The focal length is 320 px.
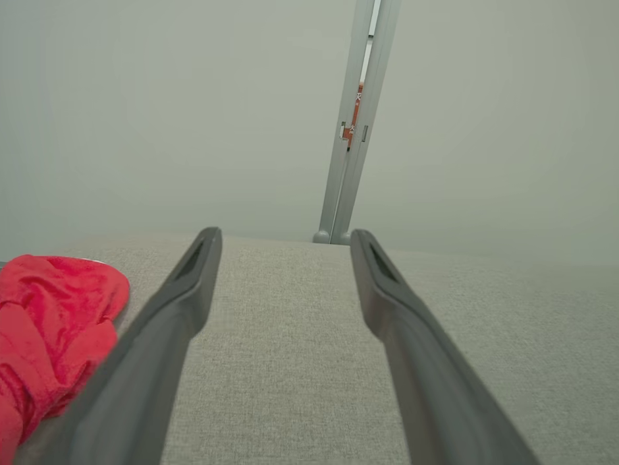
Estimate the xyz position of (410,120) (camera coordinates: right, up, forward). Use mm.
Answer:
(215, 241, 706)

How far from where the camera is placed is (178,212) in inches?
29.33

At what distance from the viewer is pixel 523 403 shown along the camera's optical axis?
0.28m

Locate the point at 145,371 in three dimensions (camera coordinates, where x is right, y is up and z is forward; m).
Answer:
(-0.032, -0.027, 0.060)

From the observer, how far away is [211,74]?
62.1cm

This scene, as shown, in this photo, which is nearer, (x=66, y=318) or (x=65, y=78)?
(x=66, y=318)

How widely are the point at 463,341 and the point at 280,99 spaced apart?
1.788ft

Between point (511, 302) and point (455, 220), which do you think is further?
point (455, 220)

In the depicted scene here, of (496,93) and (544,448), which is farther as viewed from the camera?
(496,93)

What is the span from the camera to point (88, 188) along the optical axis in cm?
69.4

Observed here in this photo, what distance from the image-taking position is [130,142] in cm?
66.1

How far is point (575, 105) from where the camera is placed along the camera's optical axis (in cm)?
72.5

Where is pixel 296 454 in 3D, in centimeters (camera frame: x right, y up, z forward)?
(-0.9, -14.7, 21.6)

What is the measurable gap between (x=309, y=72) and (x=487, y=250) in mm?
627

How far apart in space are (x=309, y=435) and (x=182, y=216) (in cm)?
63.0

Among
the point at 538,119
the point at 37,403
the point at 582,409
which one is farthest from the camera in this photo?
the point at 538,119

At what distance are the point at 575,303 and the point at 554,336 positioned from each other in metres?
0.11

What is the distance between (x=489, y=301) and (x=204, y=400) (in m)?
0.34

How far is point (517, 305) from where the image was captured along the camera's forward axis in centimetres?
41.1

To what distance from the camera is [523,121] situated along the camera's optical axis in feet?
2.40

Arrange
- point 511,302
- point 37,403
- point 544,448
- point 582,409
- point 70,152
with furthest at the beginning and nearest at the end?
point 70,152, point 511,302, point 582,409, point 544,448, point 37,403

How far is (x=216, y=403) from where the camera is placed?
23.5cm

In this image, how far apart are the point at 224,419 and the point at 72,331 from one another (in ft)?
0.47
